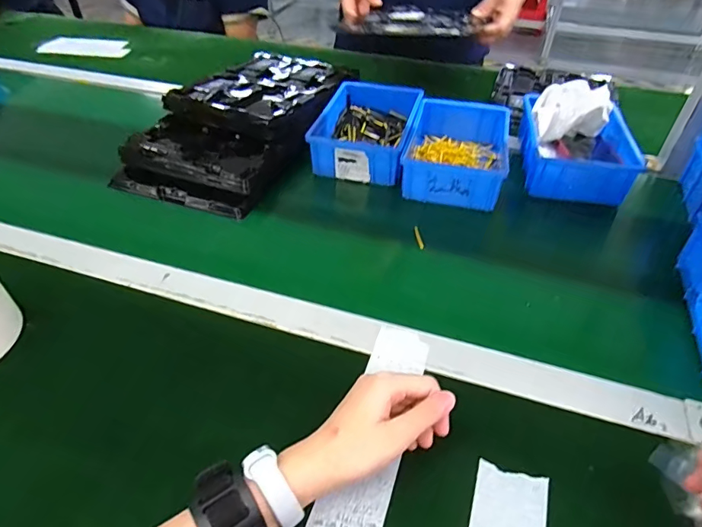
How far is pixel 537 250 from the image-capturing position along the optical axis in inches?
26.64

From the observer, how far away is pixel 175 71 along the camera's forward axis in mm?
1065

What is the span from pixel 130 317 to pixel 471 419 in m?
0.314

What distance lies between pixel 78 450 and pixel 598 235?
0.651 meters

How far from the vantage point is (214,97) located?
2.436 ft

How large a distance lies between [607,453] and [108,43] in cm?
121.9

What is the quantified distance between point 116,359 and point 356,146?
1.314 feet

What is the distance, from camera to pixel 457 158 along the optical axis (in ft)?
2.193

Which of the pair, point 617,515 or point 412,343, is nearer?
point 617,515

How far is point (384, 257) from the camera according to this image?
0.840 m

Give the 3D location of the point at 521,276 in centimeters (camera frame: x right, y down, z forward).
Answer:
(26.3, 2.1, 70.8)

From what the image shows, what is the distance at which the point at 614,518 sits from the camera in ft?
1.099

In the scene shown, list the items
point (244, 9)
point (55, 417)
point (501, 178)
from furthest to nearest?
point (244, 9) → point (501, 178) → point (55, 417)

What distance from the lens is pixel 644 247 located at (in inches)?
28.83

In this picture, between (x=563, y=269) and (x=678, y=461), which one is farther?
(x=563, y=269)

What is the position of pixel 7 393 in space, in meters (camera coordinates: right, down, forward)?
(-0.295, 0.111, 0.394)

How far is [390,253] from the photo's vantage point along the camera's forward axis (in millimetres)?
824

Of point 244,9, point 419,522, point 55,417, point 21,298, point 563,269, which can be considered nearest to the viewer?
point 419,522

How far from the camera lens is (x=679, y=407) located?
0.395 metres

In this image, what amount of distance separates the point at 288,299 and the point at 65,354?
0.686 feet

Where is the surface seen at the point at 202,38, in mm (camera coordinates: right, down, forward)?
(-352, -532, 1086)

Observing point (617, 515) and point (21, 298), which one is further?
point (21, 298)

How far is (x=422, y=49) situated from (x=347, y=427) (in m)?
0.934
